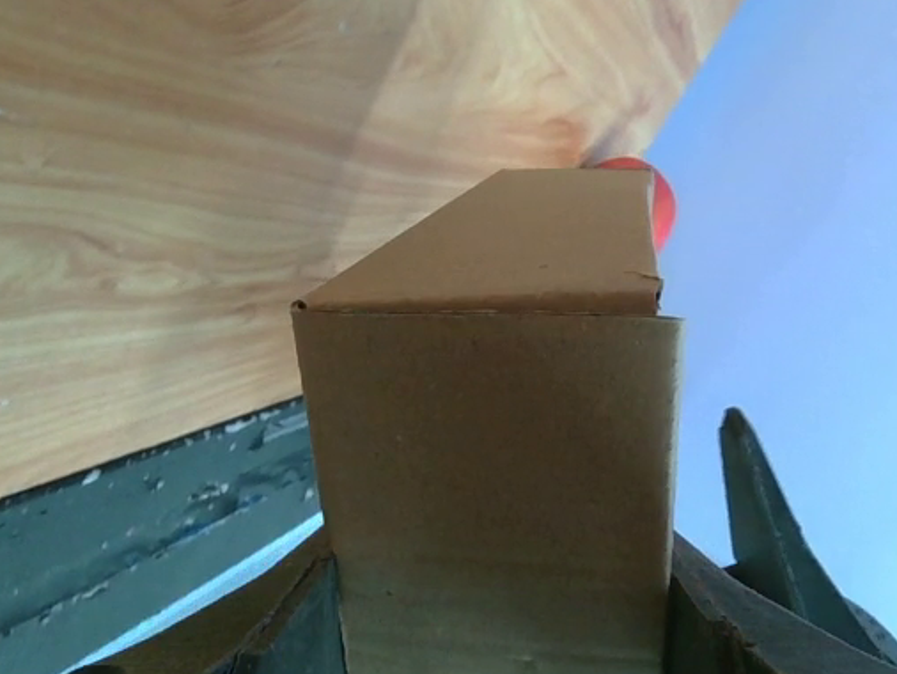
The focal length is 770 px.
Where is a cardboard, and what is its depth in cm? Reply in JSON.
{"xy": [486, 344], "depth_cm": 9.5}
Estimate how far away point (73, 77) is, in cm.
15.9
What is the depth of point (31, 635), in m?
0.280
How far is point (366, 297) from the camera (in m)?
0.097
